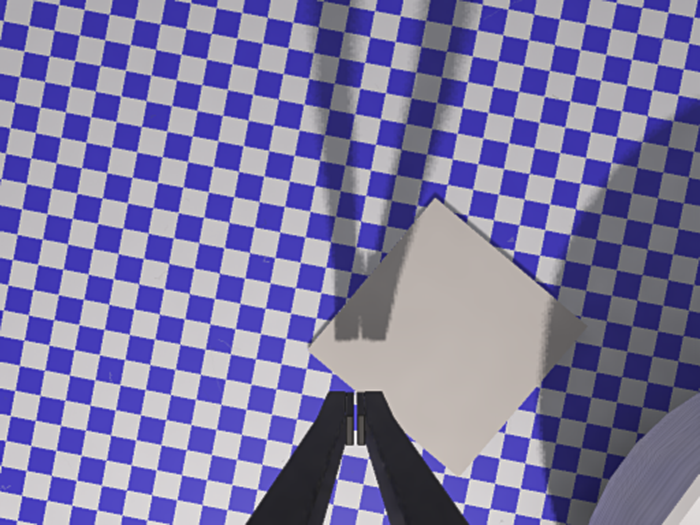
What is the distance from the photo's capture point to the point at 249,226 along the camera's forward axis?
0.561 ft

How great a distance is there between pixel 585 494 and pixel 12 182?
0.805ft

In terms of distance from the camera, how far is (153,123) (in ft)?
0.56

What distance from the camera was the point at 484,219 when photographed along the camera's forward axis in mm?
170

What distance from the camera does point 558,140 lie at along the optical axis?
0.17 metres

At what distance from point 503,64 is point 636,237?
0.08 meters

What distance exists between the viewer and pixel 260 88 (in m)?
0.17

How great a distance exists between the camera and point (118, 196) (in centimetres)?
17.1

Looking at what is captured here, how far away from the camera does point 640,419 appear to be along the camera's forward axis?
0.561 feet

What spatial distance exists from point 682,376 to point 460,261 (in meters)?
0.09

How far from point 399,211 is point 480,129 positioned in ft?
0.14

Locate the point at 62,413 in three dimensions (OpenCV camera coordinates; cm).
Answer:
(-10.9, 5.7, 17.3)

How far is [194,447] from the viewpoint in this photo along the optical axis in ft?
0.57

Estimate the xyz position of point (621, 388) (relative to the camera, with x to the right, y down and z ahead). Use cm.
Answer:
(10.2, 4.7, 17.1)
